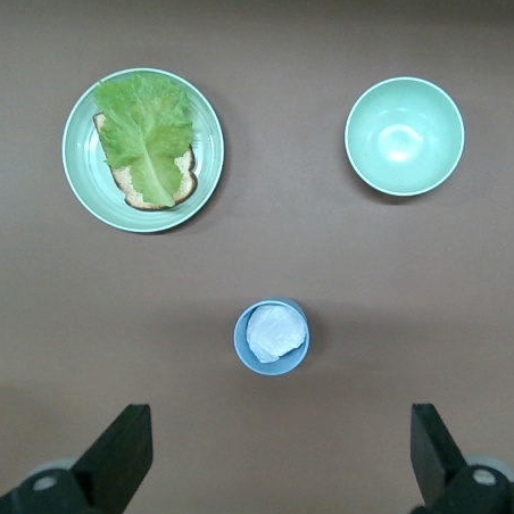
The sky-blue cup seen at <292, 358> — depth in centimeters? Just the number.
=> 48.6
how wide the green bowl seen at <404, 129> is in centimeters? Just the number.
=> 13.3
